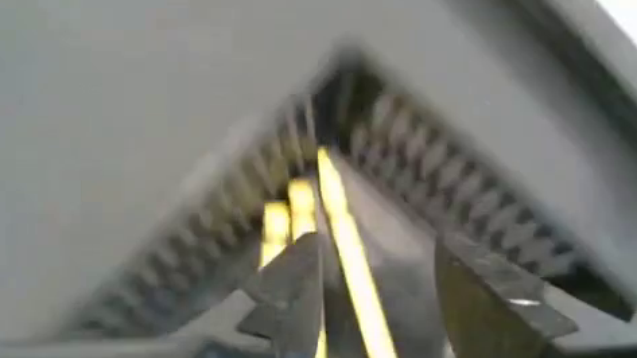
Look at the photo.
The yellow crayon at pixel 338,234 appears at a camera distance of 0.151 meters.
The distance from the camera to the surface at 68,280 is 0.153 meters.
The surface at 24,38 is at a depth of 0.169 meters.
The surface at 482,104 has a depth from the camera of 0.178 meters.
